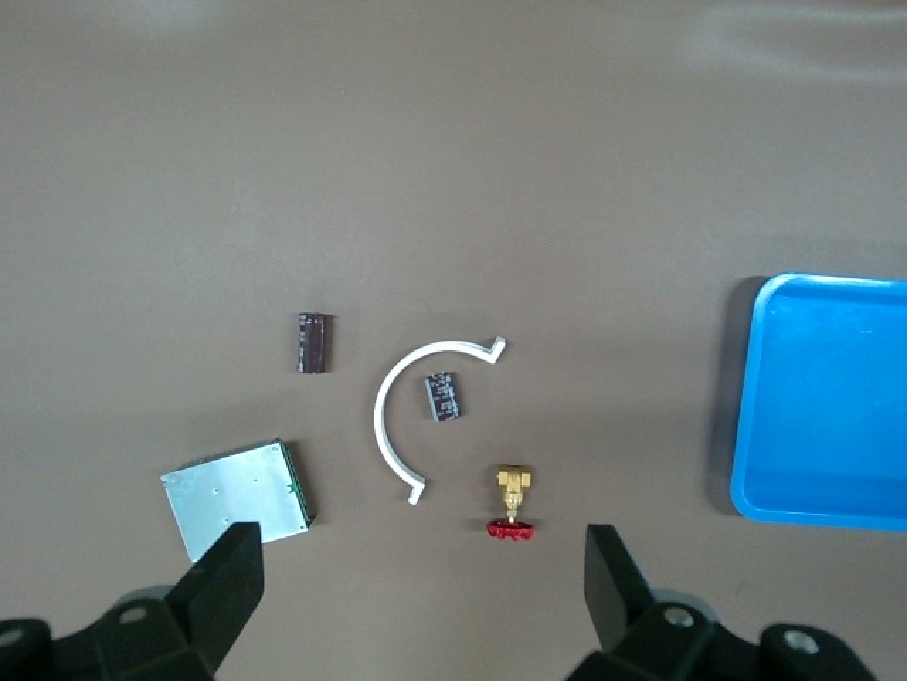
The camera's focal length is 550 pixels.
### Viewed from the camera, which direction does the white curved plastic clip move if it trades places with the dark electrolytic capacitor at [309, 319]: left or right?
Left.

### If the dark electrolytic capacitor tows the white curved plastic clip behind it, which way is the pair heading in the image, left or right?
Left.

